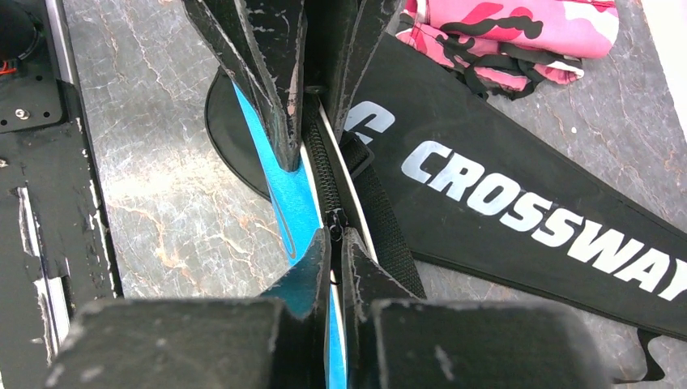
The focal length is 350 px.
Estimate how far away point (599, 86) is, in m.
0.444
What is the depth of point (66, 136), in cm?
36.7
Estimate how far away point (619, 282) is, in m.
0.397
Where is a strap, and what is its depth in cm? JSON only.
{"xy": [392, 250], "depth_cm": 18.2}
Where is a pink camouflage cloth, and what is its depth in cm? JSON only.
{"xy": [514, 44], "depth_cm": 39.3}
